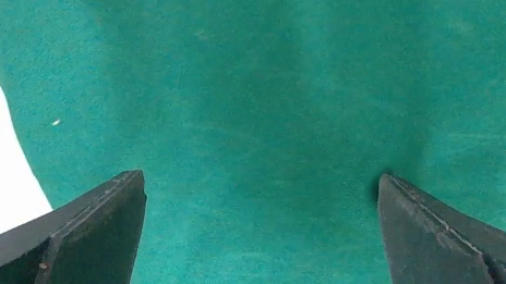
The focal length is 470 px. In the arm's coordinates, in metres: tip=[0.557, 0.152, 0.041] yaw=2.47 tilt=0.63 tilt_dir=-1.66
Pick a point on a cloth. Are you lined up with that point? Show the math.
Cloth: at (446, 24)
Spot straight below the gripper: (277, 161)
Gap right in the image ~ 0.050 m
Gap up in the image ~ 0.050 m
Image right, in the arm's axes = (cos(yaw), sin(yaw)) = (cos(2.47), sin(2.47)) = (-0.783, 0.622)
Image up, in the arm's axes = (-sin(yaw), cos(yaw)) = (-0.622, -0.783)
Move = gap right * image right + gap up * image up = 0.050 * (-0.783, 0.622) + 0.050 * (-0.622, -0.783) = (-0.070, -0.008) m
New position = tip + move = (0.557, 0.152) + (-0.070, -0.008) = (0.487, 0.144) m
Distance to move = sqrt((-0.070)**2 + (-0.008)**2) = 0.070 m
Lined up (within 0.02 m)? 0.070 >= 0.02, so no
